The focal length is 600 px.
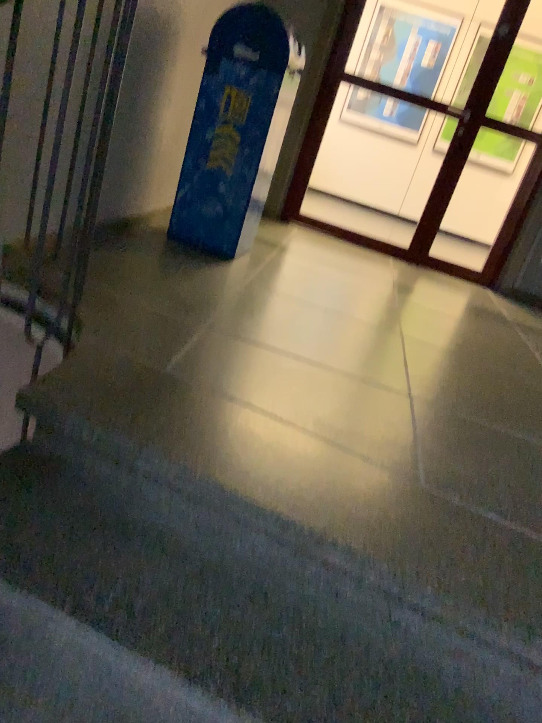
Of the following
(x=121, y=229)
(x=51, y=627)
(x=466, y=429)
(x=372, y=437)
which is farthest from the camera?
(x=121, y=229)

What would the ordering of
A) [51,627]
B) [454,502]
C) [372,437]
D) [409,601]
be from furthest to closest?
[372,437]
[454,502]
[409,601]
[51,627]

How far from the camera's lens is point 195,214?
2.95 metres

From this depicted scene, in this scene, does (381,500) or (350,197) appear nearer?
(381,500)

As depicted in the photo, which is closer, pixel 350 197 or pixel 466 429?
pixel 466 429

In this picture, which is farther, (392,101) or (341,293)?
(392,101)

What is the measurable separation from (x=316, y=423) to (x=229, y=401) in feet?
0.80

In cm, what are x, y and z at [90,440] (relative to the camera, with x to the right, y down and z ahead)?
(-40, 19, 134)

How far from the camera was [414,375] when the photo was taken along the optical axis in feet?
7.29

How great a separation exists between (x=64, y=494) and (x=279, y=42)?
2181 millimetres

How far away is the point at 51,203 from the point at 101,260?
0.66m

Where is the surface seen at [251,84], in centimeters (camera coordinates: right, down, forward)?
(-9, -121, 271)

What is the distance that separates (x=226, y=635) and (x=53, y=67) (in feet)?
5.14

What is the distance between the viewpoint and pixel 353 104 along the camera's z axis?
4270 millimetres

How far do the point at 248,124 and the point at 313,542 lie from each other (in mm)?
2134

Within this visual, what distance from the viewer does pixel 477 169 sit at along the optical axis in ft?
14.0

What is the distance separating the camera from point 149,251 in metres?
2.68

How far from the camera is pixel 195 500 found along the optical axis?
51.2 inches

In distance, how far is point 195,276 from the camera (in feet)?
8.38

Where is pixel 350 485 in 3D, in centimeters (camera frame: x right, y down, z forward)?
(18, 30, 139)

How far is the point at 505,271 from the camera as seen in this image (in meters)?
4.41

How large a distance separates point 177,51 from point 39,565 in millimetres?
2615

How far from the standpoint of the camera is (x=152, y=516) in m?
1.32
